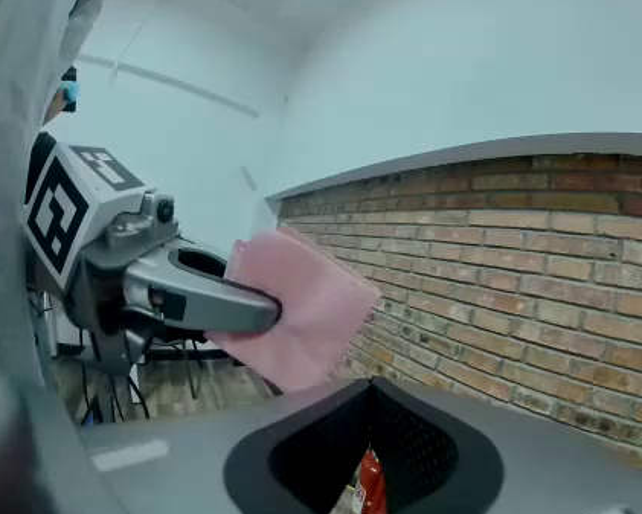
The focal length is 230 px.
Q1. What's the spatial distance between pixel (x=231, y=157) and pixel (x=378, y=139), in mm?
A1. 1423

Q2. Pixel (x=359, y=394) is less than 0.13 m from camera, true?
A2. yes

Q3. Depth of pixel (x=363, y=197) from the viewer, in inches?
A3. 42.0

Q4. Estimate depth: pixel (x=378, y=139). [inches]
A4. 32.1

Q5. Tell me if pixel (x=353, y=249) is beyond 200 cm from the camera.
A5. no

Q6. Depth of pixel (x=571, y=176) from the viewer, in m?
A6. 0.362

